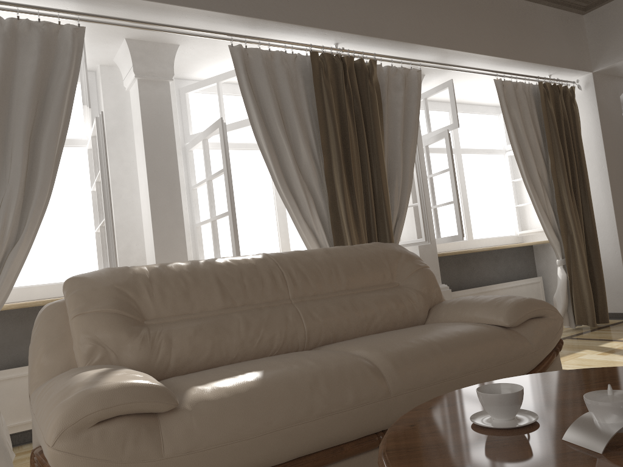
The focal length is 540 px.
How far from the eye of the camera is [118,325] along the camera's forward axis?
1.96m

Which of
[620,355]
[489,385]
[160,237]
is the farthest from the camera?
[620,355]

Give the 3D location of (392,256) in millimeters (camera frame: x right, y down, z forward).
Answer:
(420, 122, 2808)

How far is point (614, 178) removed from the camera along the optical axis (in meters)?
5.01

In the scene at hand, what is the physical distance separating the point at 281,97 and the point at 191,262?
1.51 m

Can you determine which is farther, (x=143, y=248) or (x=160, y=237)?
(x=143, y=248)

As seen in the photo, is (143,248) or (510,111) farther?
(510,111)

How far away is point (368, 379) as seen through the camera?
1831 millimetres

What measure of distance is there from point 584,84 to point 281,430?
4.82 metres

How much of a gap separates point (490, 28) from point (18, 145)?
140 inches

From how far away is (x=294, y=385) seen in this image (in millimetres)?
1709

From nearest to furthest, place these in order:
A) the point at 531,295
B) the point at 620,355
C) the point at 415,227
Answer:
1. the point at 620,355
2. the point at 415,227
3. the point at 531,295

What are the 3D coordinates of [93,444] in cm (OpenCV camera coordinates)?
(-55, 53, 136)

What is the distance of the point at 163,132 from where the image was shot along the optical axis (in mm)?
3363

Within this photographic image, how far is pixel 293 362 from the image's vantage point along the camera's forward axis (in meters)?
1.87

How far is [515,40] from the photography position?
4.47 m

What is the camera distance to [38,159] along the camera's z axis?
268cm

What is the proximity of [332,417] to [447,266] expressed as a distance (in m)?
3.51

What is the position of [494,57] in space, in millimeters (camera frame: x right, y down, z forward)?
(1463, -1410, 4319)

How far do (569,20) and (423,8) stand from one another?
1849 mm

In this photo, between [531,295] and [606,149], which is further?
[531,295]

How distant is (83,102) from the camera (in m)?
2.96

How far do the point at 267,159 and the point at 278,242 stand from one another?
106 centimetres
